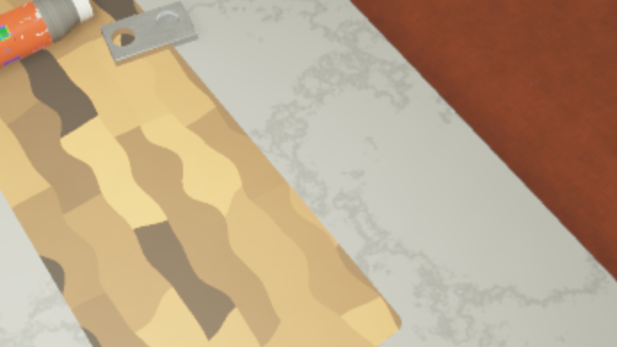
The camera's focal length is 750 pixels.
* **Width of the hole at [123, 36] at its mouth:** 2cm
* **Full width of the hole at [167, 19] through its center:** 2cm
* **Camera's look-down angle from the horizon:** 60°
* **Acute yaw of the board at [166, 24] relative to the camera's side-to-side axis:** 27°
